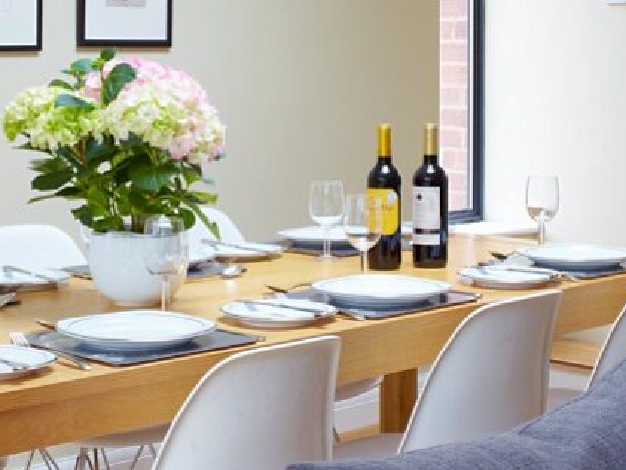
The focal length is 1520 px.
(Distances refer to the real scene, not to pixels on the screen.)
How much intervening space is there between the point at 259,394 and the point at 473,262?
3.93 feet

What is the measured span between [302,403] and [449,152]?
4067 millimetres

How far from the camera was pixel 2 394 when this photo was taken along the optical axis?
84.0 inches

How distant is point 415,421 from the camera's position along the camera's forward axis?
102 inches

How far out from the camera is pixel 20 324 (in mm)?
2615

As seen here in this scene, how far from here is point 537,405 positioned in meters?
2.80

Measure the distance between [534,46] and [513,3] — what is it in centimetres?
20

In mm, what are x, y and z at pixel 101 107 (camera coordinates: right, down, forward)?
(-369, -222, 2636)

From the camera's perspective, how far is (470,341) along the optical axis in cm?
259

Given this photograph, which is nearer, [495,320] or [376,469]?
[376,469]

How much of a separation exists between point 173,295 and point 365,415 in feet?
8.43

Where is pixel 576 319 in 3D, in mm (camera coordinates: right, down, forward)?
(526, 167, 3122)

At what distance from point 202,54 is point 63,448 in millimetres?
1258

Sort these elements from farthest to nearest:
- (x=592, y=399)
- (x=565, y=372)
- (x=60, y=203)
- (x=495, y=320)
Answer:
(x=565, y=372) > (x=60, y=203) > (x=495, y=320) > (x=592, y=399)

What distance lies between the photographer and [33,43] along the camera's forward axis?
4.16 metres

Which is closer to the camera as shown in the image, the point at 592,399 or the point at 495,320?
the point at 592,399

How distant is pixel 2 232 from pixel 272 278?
0.76 m

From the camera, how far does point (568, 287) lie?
3070 mm

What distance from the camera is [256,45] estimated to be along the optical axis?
480 centimetres

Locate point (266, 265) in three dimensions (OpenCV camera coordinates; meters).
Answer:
(-0.10, 0.07, 3.33)

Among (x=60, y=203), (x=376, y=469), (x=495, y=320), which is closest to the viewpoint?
(x=376, y=469)

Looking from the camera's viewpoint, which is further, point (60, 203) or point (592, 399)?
point (60, 203)

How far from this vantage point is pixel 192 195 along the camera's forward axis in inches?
109
